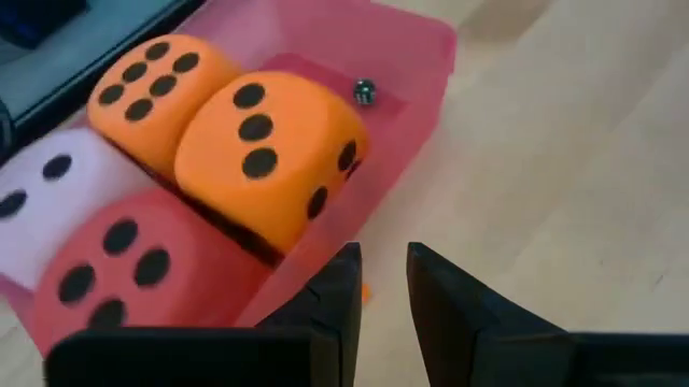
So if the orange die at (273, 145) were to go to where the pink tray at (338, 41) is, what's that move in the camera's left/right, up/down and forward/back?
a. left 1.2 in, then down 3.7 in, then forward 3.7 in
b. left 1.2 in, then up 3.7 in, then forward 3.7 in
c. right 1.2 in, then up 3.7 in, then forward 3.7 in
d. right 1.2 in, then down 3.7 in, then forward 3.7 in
c.
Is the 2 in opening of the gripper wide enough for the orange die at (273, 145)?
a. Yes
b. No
b.
